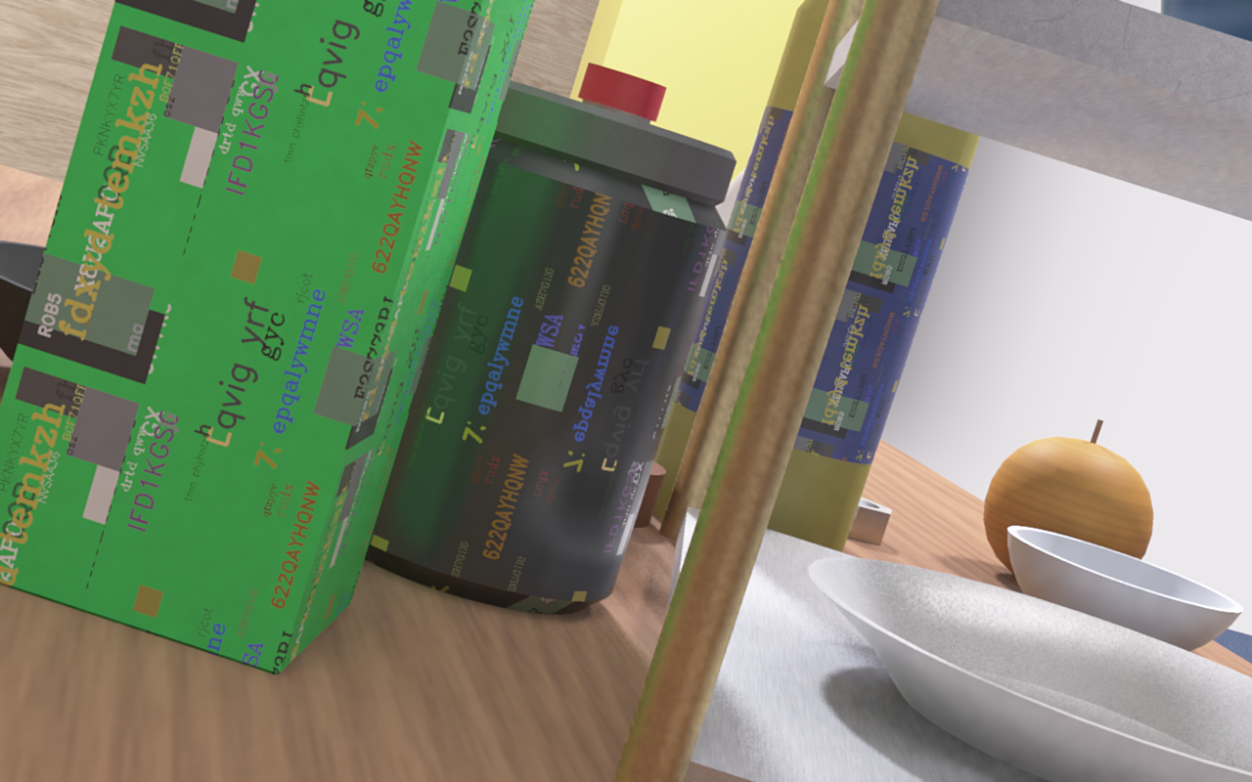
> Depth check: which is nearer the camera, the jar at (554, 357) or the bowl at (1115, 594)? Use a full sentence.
In the depth comparison of the jar at (554, 357) and the bowl at (1115, 594), the closer one is the jar.
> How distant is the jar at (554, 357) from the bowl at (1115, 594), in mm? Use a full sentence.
Measured in 3D, the distance from the bowl at (1115, 594) to the jar at (554, 357) is 300 mm.
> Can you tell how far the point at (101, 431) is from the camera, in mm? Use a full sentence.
In camera coordinates, the point at (101, 431) has a depth of 407 mm.
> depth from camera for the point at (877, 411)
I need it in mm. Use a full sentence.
Relative to the camera, the point at (877, 411) sits at a depth of 727 mm.
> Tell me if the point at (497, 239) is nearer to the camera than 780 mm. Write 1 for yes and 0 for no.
1
